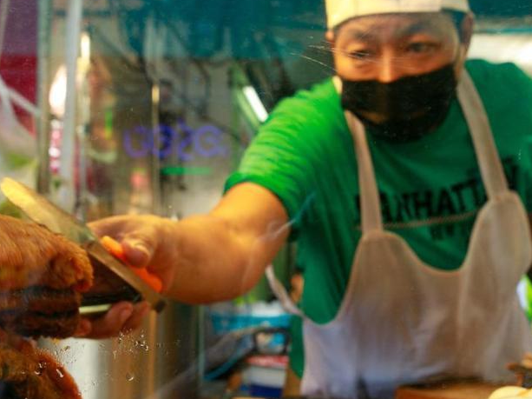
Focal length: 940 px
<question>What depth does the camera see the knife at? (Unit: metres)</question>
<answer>1.17 m</answer>
